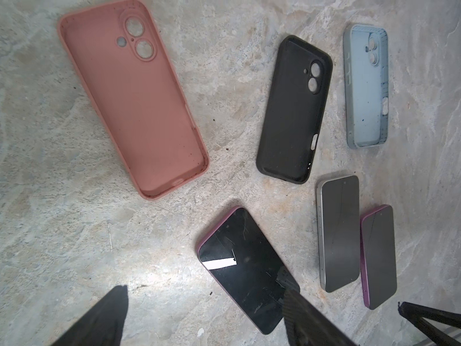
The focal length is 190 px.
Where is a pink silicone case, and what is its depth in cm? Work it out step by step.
Location: (132, 87)
Endpoints: (97, 113), (175, 74)
Size in the image = √((175 - 97)² + (113 - 74)²) = 87 px
Real size ≈ 7.7 cm
Depth = focal length · real size / size in the image = 190 · 7.7 / 87 = 16.8 cm
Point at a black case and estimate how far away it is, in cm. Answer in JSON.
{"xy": [295, 109], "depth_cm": 23.1}
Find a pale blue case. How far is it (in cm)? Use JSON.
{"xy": [366, 72], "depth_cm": 26.9}
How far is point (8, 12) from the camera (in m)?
0.141
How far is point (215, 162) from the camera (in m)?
0.204
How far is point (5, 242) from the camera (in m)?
0.148
